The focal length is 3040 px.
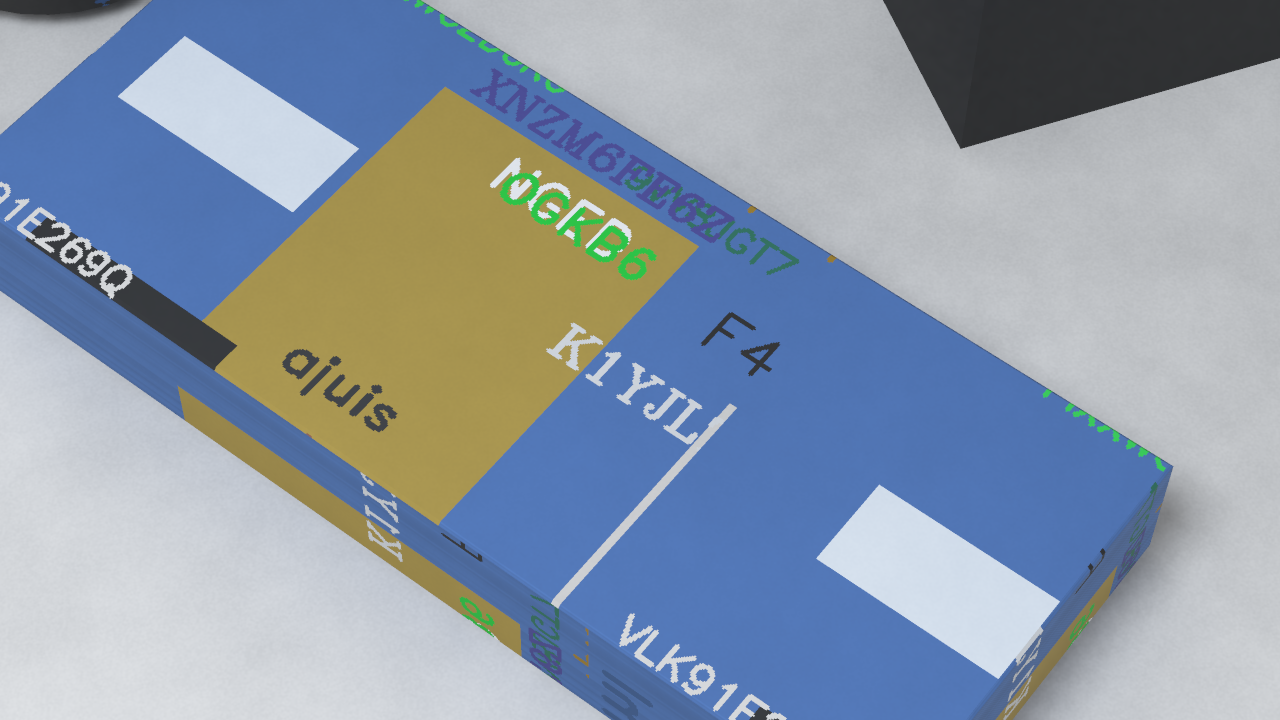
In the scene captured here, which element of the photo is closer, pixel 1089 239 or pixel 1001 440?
pixel 1001 440

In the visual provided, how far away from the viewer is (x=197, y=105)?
68.0 cm

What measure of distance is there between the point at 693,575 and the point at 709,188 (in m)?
0.10

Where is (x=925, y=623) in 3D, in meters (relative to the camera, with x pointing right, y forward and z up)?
(0.057, 0.609, -0.053)

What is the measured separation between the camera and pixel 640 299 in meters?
0.65

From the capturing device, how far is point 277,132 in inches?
26.62

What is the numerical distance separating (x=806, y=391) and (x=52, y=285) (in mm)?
168

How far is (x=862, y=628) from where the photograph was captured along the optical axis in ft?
2.00

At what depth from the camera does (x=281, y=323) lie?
64.8 centimetres

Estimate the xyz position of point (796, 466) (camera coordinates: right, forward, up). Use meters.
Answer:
(0.032, 0.629, -0.022)

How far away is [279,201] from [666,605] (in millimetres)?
131

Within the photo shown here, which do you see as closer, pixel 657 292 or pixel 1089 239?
pixel 657 292

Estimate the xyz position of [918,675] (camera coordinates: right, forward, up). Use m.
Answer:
(0.055, 0.603, -0.063)

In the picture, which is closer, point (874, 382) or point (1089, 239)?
point (874, 382)

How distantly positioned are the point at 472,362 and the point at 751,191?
0.10 metres

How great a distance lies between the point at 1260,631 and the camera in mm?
648

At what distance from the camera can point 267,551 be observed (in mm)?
656

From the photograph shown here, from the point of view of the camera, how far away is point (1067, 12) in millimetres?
689

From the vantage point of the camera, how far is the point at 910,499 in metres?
0.62

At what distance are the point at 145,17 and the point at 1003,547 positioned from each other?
233 mm

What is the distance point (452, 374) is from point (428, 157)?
2.28 inches
